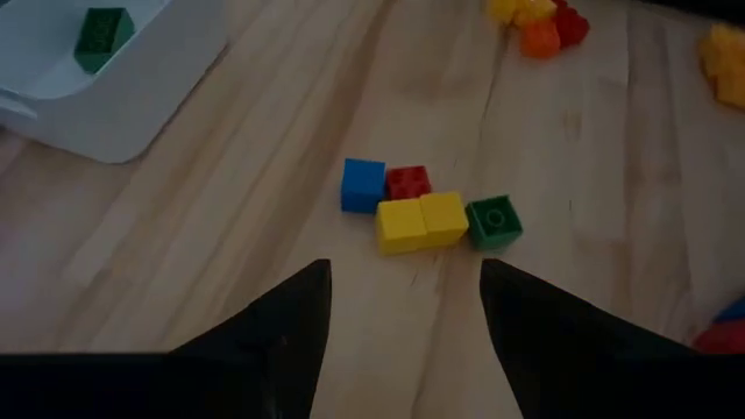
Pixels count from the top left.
(1) If a robot mixed up left and right and fetched what it thought was the left one of the blue block at (x=363, y=180) and the green block at (x=495, y=231) in this image, which would it bring, the green block at (x=495, y=231) or the blue block at (x=363, y=180)?
Solution: the green block
(2) Which would be the incorrect pick if the instruction was 'take the one on the right in this view', the green block at (x=495, y=231) or the blue block at (x=363, y=180)?
Solution: the blue block
(3) Which way should the camera pan to push the white tray at (x=97, y=114) out of the frame as quickly as possible: right or left?
Solution: right
